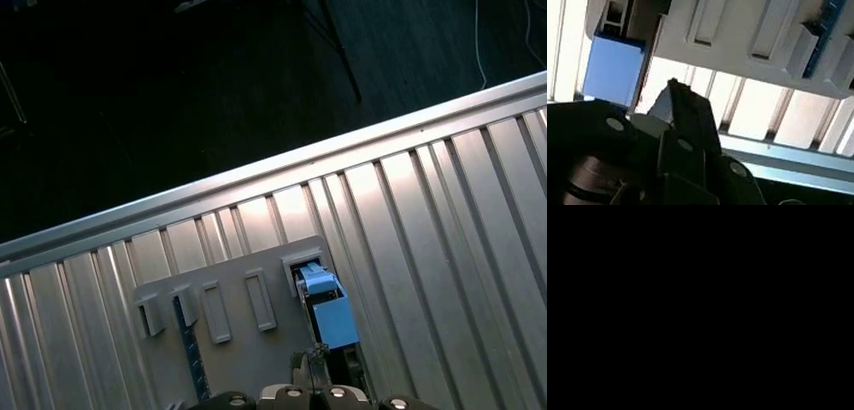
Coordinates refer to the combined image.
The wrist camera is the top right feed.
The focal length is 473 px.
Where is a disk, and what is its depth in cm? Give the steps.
Position in the image: (612, 68)
Edge pixels: (587, 63), (640, 75)
Apparent size = √((640 − 587)² + (75 − 63)²) = 54 px
Physical size ≈ 2.1 cm
Distance = focal length × physical size / apparent size = 473 × 2.1 / 54 = 18.4 cm
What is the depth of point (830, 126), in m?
0.380
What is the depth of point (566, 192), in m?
0.110
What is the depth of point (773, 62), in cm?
33.8
